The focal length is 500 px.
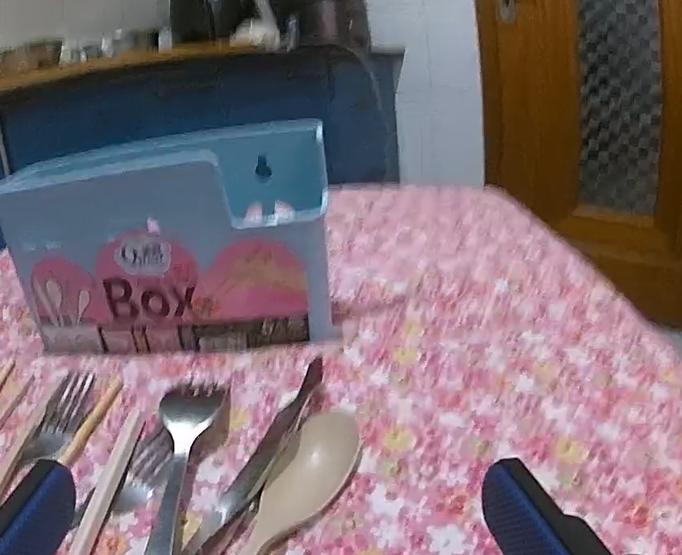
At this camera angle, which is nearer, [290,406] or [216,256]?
[290,406]

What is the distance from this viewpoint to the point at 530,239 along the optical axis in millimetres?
399

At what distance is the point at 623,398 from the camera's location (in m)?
0.20

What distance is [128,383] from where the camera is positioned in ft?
0.77

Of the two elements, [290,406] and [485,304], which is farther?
[485,304]

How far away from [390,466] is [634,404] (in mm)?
120

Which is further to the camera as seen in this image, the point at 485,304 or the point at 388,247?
the point at 388,247

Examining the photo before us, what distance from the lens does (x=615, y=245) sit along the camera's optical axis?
1348 mm

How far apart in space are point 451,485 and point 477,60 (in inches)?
58.44

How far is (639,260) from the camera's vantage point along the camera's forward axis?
4.303ft

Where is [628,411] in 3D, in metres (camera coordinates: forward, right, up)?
(0.191, 0.132, -0.056)

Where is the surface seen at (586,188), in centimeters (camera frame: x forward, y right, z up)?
(135.2, 74.5, 27.9)

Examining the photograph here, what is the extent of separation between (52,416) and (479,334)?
0.752 feet

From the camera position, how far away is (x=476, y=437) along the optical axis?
0.19 meters

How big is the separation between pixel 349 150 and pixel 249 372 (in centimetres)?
119.4

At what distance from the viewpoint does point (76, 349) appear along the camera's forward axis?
10.61 inches

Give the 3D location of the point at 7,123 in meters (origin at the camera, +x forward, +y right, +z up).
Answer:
(0.571, -0.468, 0.236)

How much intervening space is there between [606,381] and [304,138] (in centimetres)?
20.7

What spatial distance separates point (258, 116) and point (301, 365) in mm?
893

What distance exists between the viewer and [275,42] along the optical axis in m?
1.02

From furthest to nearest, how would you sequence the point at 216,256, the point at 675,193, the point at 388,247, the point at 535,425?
the point at 675,193 > the point at 388,247 > the point at 216,256 > the point at 535,425

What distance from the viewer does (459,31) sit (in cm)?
137.8

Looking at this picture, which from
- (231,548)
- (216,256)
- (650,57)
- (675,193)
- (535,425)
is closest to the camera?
(231,548)
